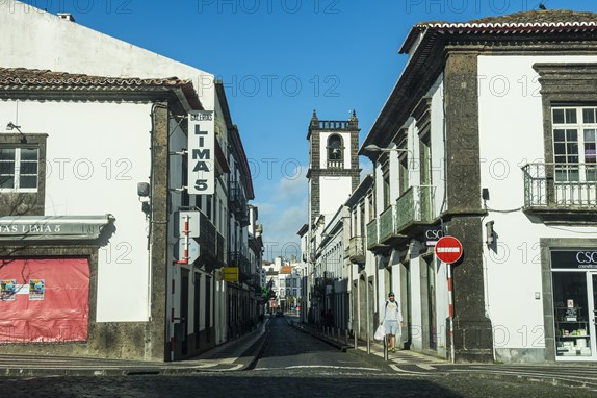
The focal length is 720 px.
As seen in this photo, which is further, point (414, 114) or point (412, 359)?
point (414, 114)

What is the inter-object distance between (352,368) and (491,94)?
7.00 m

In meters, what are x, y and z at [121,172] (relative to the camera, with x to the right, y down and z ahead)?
(-4.08, -0.61, 16.63)

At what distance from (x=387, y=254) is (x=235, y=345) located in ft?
21.4

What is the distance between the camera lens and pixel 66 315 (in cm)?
1631

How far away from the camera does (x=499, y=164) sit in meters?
16.6

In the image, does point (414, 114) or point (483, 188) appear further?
point (414, 114)

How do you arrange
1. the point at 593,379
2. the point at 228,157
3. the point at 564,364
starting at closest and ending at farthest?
the point at 593,379 → the point at 564,364 → the point at 228,157

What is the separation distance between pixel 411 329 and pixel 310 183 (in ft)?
149

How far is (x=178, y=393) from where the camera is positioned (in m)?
10.1

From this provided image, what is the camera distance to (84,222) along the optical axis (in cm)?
1599

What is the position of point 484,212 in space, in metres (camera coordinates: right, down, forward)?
(4.19, 0.29, 16.31)

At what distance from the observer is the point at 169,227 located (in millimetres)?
16896

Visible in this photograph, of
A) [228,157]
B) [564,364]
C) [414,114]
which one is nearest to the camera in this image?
[564,364]

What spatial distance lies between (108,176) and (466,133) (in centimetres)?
826

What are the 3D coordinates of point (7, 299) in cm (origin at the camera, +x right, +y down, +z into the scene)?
(-656, 227, 1633)

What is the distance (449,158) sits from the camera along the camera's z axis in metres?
16.5

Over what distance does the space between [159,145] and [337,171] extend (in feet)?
164

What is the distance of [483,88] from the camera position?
54.8ft

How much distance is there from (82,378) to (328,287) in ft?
136

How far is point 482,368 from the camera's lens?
47.5 ft

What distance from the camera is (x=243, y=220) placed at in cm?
4526

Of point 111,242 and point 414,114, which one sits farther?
point 414,114
